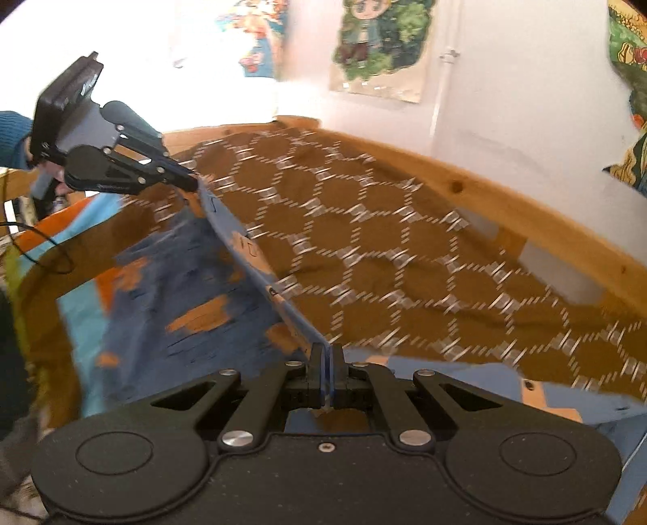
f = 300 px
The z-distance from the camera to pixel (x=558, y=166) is 340mm.
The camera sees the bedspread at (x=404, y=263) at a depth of 409mm.
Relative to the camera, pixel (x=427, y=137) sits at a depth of 499mm.
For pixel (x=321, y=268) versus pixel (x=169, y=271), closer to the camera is pixel (x=169, y=271).
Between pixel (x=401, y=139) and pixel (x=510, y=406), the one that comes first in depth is pixel (x=510, y=406).
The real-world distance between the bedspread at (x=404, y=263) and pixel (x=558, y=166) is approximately 298mm.
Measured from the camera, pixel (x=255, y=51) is 573mm away.
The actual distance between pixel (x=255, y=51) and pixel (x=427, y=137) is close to 475mm.
